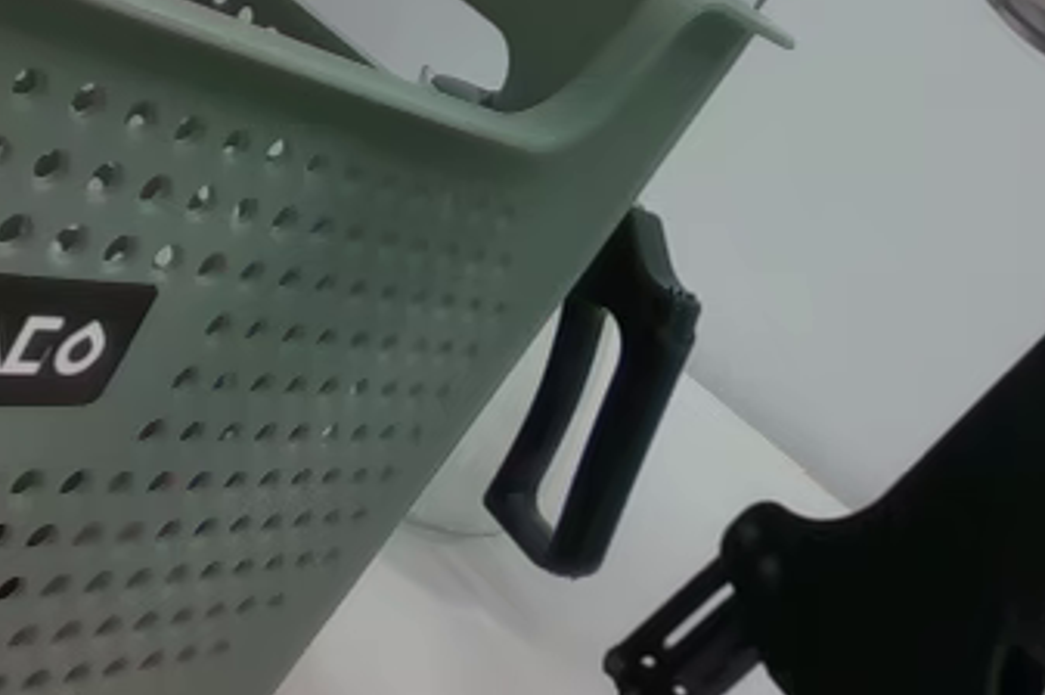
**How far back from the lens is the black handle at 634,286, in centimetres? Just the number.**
54.6

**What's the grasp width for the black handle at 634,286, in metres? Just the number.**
0.038

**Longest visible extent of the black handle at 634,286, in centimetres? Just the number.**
10.4

